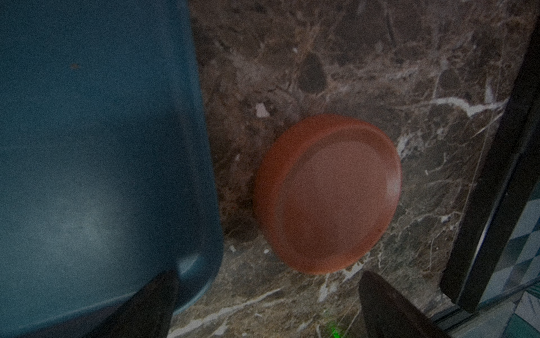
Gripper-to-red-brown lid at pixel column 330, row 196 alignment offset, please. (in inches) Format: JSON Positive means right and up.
{"right_in": 1.2, "up_in": 1.4}

